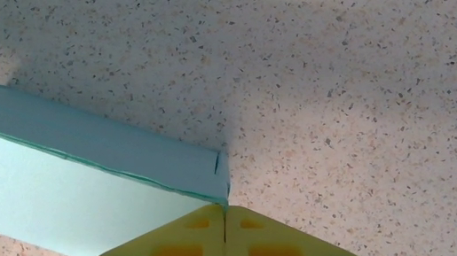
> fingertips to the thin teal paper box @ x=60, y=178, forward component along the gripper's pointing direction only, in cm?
Approximately 1.6 cm.
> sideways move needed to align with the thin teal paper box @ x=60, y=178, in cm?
Left 5.1 cm.
